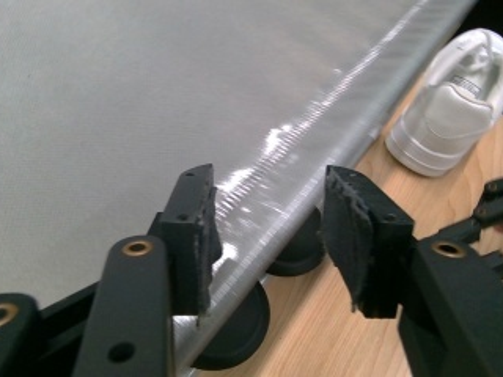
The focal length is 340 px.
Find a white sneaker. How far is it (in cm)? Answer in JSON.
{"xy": [455, 110], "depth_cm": 33.0}
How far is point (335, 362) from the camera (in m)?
0.28
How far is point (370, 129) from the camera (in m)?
0.16
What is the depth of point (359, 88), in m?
0.17
